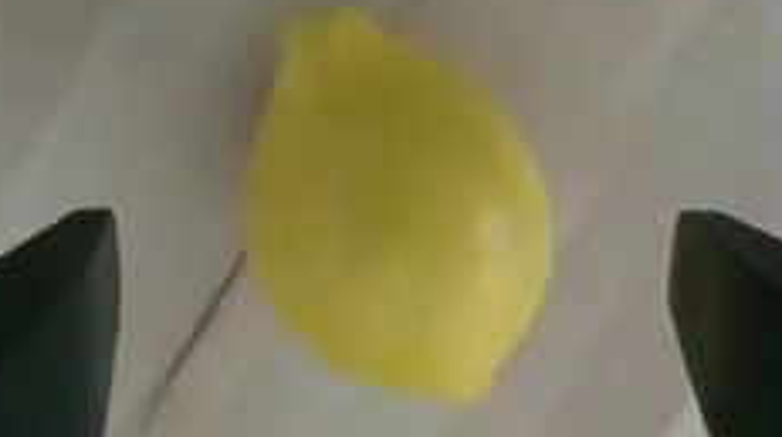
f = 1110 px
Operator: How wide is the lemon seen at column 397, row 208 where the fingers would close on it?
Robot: 1.7 in.
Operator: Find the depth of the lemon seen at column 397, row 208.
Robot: 5.7 in.
